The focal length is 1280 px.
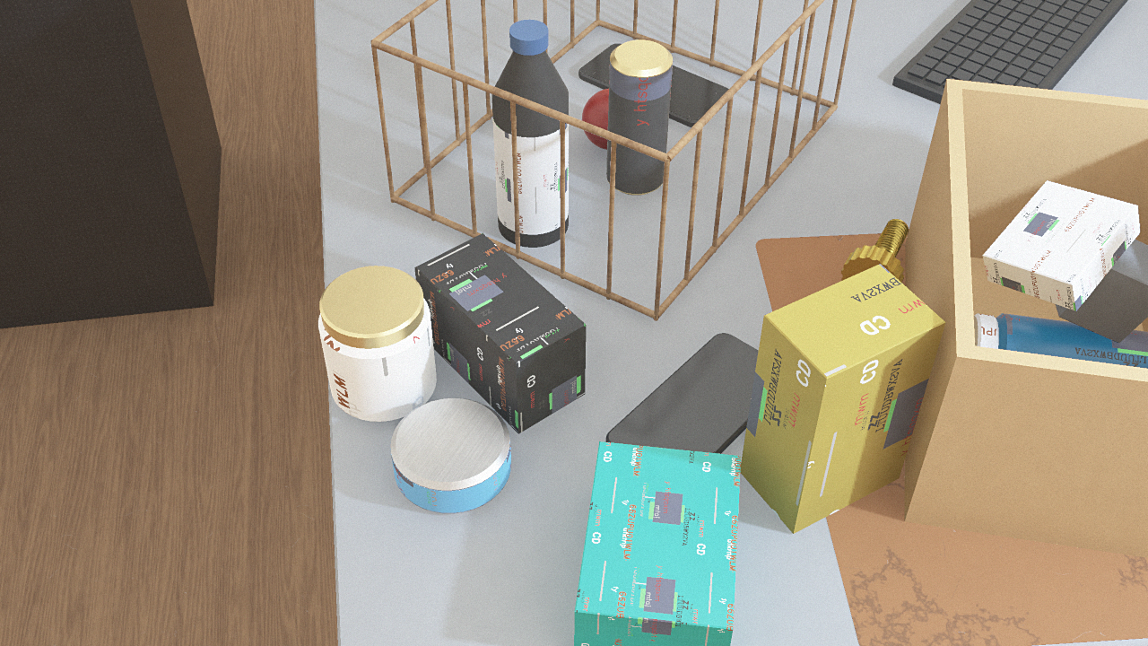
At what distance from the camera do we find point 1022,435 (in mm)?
822

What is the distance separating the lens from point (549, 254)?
1.101 metres

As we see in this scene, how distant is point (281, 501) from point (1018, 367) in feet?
4.350

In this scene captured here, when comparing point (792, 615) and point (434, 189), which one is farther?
point (434, 189)

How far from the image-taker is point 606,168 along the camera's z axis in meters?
1.164

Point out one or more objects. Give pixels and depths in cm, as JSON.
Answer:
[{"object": "box", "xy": [837, 395], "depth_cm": 80.2}]

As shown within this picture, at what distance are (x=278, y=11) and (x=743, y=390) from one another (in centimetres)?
212.8

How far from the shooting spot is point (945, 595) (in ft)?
2.830

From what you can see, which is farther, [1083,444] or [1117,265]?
[1117,265]

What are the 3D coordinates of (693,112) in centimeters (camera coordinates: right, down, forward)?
(11.5, -20.2, 123.2)

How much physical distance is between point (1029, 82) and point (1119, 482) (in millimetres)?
548

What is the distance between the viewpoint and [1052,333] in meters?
0.939

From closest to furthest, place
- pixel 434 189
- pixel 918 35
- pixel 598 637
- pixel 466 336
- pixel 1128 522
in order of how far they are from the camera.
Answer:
pixel 598 637, pixel 1128 522, pixel 466 336, pixel 434 189, pixel 918 35

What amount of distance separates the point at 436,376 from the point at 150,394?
1183 millimetres

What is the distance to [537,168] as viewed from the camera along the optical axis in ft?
3.431

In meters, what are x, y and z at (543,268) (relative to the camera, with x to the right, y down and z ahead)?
(-0.026, -0.046, 1.084)

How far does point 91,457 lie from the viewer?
1.938 m

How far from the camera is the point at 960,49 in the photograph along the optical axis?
1.295 meters
